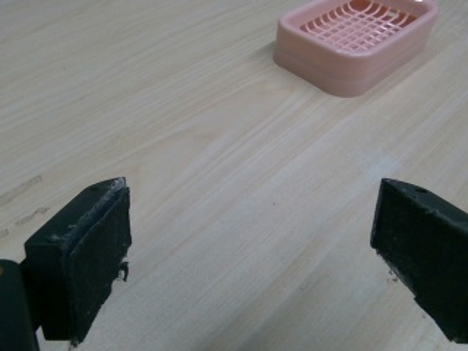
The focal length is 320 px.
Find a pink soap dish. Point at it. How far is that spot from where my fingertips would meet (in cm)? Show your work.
Where the fingertips would meet: at (250, 196), depth ≈ 11.4 cm
Pink soap dish: at (347, 40), depth ≈ 26.8 cm
Forward = object depth - fingertip depth = 26.8 - 11.4 = 15.4 cm
Right of the fingertips ≈ 9.5 cm
Down from the fingertips ≈ -12.3 cm
Distance = √(forward² + right² + down²) = √(15.4² + 9.5² + (-12.3)²) = 21.9 cm
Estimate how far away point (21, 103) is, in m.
0.25
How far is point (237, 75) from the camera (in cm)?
26.5
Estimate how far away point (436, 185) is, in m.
0.19
